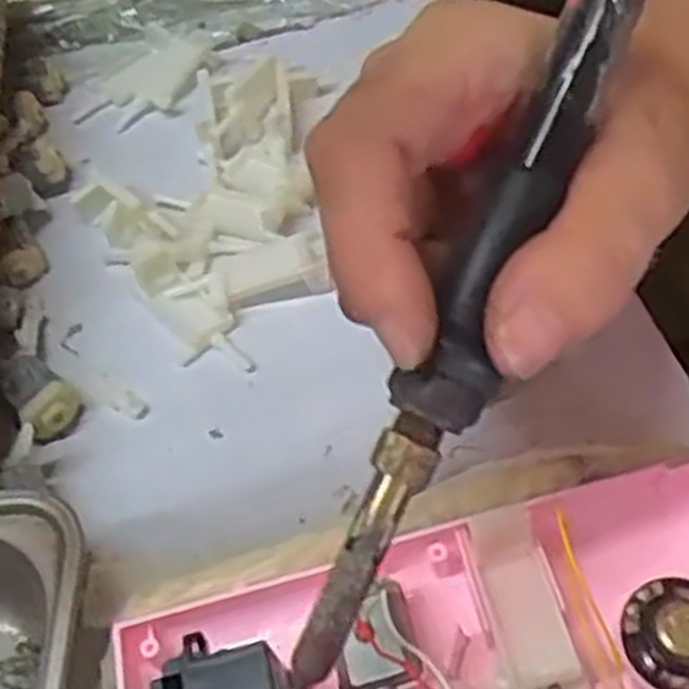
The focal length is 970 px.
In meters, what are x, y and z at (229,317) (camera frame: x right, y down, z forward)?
(-0.041, -0.010, 0.346)

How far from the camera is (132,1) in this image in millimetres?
455

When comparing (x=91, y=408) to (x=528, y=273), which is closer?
(x=528, y=273)

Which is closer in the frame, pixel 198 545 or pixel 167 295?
pixel 198 545

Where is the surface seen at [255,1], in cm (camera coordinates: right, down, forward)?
(-4.2, -16.2, 45.0)

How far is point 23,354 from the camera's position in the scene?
0.340 metres

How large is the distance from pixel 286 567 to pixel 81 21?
31.3cm

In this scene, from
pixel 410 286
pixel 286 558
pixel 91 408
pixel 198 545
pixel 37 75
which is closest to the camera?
pixel 410 286

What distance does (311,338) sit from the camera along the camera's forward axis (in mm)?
345

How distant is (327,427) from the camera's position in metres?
0.322

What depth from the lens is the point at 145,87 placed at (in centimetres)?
42.8

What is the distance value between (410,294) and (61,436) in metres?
0.192

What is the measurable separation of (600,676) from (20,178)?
27.6 centimetres

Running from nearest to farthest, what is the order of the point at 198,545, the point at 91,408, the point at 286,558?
the point at 286,558 < the point at 198,545 < the point at 91,408

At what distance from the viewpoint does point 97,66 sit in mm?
446

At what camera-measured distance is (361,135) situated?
0.175m

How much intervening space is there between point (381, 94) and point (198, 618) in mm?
144

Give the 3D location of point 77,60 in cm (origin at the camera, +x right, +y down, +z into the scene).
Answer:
(-12.5, -13.3, 45.0)

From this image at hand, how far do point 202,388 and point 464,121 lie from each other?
0.557 ft

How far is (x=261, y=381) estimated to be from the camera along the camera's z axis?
337mm

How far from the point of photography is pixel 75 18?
45.5cm

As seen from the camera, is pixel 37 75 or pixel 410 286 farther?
pixel 37 75

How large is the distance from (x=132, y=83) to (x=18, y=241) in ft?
0.333
